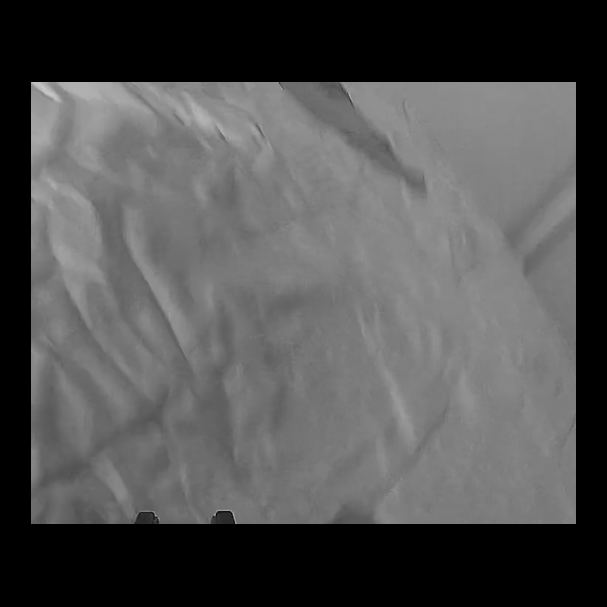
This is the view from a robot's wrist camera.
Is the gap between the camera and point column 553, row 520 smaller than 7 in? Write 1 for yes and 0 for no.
0
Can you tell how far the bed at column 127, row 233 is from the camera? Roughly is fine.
9 in.
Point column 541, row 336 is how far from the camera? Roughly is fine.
16 in.
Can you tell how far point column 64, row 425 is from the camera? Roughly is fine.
6 in.
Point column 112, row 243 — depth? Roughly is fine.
9 in.
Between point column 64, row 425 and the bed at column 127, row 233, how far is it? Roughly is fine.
4 in.
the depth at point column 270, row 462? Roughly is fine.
8 in.
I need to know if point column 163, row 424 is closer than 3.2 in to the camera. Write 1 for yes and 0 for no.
0
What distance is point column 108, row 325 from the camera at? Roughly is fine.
8 in.
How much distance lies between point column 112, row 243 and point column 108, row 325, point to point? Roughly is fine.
2 in.
